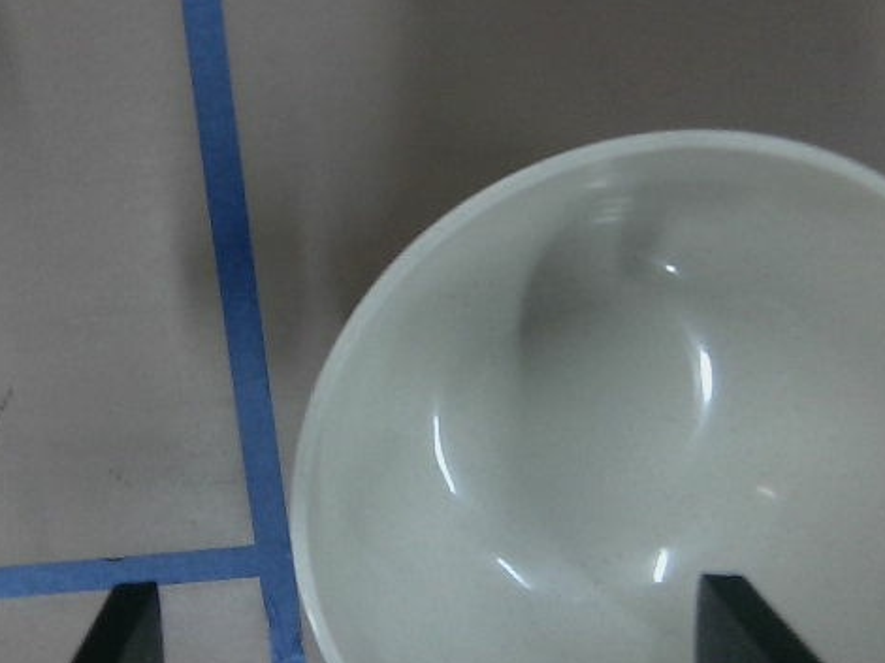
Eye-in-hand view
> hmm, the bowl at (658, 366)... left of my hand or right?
Right.
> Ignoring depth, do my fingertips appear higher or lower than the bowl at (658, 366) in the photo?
Lower.
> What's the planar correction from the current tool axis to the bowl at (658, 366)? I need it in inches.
Right by 2.7 in / up by 1.0 in.
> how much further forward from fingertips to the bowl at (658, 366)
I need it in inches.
Approximately 3.1 in.
